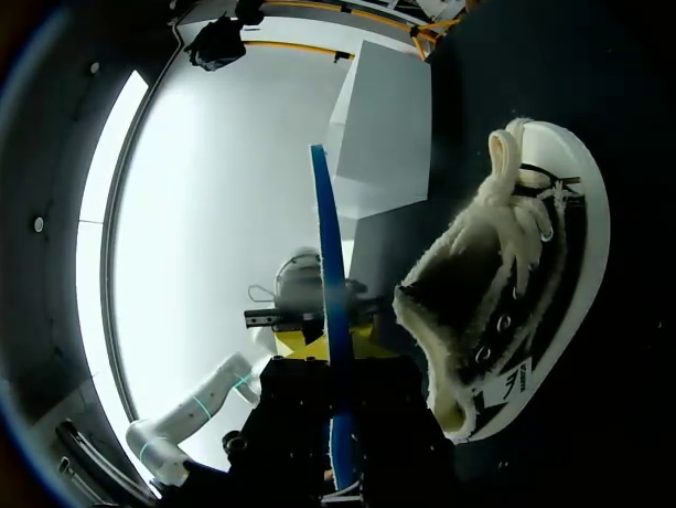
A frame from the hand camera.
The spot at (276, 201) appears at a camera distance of 145.3 cm.
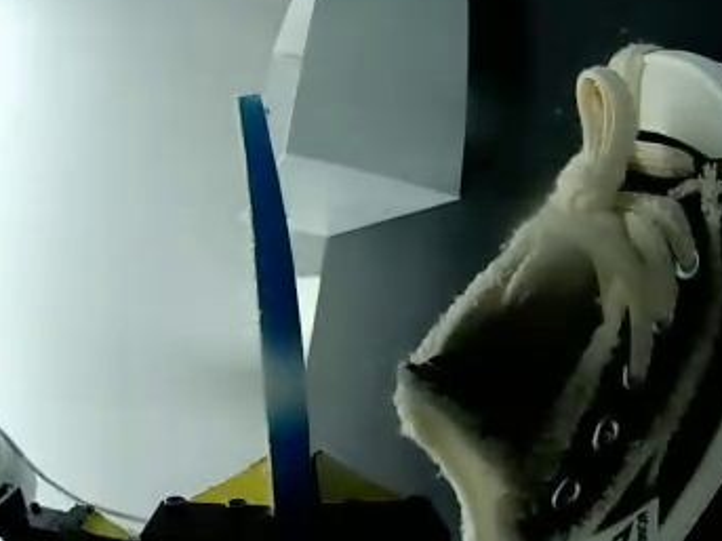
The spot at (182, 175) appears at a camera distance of 140.0 cm.
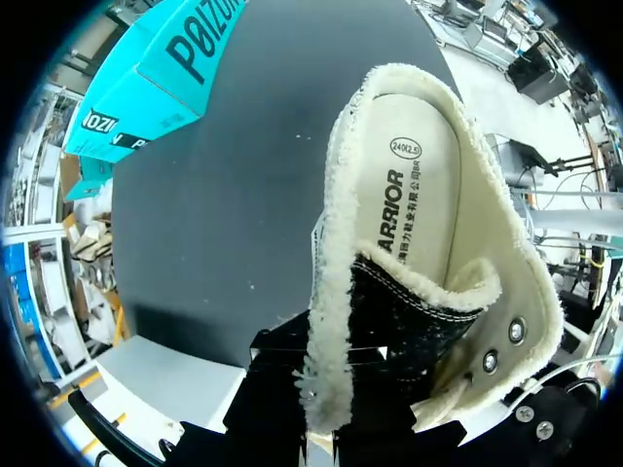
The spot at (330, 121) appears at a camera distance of 22.6 cm.
